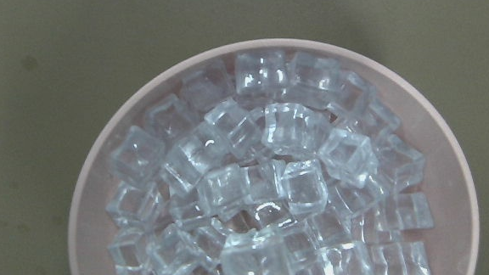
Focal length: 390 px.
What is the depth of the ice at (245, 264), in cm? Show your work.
Real size ~ 2.5 cm
Opposite edges: (222, 268), (288, 257)
Size in pixels = sqrt((288 - 222)**2 + (268 - 257)**2) = 67 px
Depth = focal length * real size / size in pixels = 390 * 2.5 / 67 = 14.6 cm
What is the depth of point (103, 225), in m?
0.209
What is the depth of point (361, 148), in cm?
20.7
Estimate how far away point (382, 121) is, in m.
0.219
